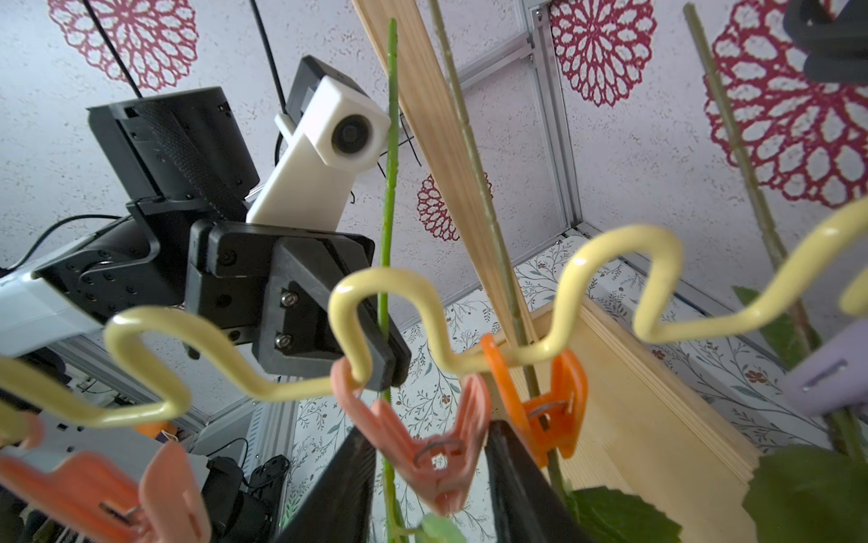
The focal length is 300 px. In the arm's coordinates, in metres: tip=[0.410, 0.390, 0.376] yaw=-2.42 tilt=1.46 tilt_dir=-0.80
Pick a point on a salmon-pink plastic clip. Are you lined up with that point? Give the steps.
Salmon-pink plastic clip: pixel (378, 426)
Going straight down, the gripper lands at: (432, 439)
Offset right in the picture ≈ -0.007 m
Offset up in the picture ≈ -0.006 m, ignoring height (the point only appears above the landing spot because of the viewpoint)
Picture right, in the arm's axes = (cos(yaw), sin(yaw)) = (cos(-2.42), sin(-2.42)) = (-0.751, -0.661)
Picture up, in the arm's axes = (-sin(yaw), cos(yaw)) = (0.661, -0.751)
Move = offset right * picture right + offset up * picture up = -0.007 * (-0.751, -0.661) + (-0.006) * (0.661, -0.751) = (0.001, 0.009) m
Target = tip + move = (0.410, 0.390) + (0.001, 0.009) = (0.411, 0.399) m
Distance to move = sqrt(0.001^2 + 0.009^2) = 0.009 m
Lined up (within 0.02 m)? 0.009 < 0.02, so yes
